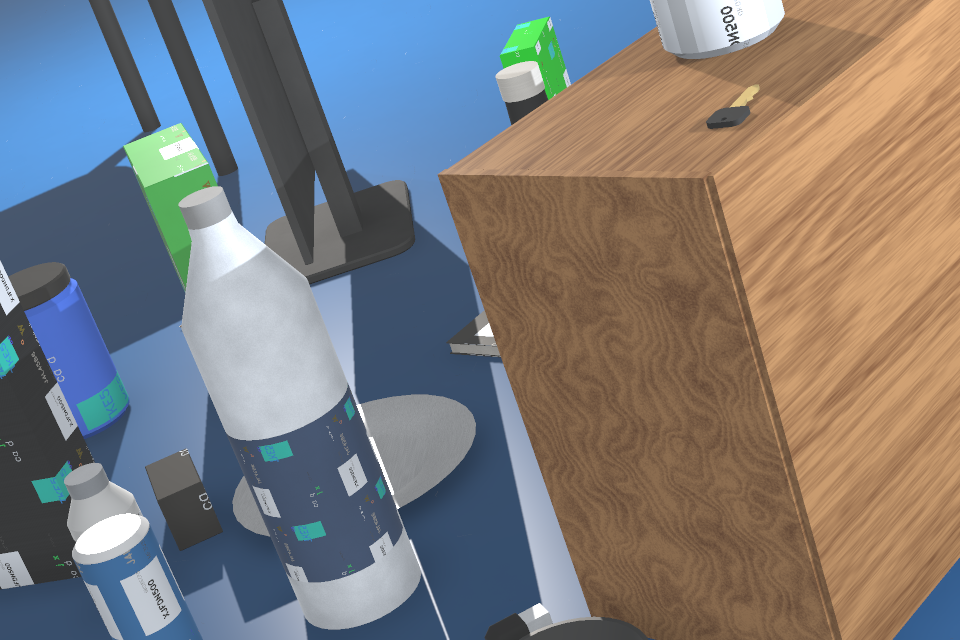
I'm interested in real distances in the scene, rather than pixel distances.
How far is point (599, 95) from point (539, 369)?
6.46 inches

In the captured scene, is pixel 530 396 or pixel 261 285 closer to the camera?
pixel 530 396

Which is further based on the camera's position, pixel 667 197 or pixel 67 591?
pixel 67 591

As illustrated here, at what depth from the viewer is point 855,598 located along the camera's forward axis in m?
0.958

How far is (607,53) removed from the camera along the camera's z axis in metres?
2.202

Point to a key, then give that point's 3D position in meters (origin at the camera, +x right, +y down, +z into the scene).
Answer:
(733,111), at (0.133, -0.109, 0.903)

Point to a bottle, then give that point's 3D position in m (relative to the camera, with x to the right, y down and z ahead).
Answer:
[292,422], at (-0.121, 0.066, 1.116)

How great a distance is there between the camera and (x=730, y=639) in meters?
1.011

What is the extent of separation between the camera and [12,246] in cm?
226.3

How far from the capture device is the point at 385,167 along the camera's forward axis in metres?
2.067

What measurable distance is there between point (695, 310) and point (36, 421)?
62.7 cm

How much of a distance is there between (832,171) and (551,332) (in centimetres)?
18.1

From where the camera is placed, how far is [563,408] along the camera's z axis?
100.3 cm

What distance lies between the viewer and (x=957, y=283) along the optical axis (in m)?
1.014

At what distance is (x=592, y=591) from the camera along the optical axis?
1078mm

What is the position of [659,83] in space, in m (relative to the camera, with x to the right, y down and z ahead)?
(0.103, -0.136, 0.993)

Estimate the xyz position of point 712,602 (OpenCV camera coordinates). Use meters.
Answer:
(0.136, 0.165, 1.004)

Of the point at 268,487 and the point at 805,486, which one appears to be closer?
the point at 805,486

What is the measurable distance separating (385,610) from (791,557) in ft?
1.128
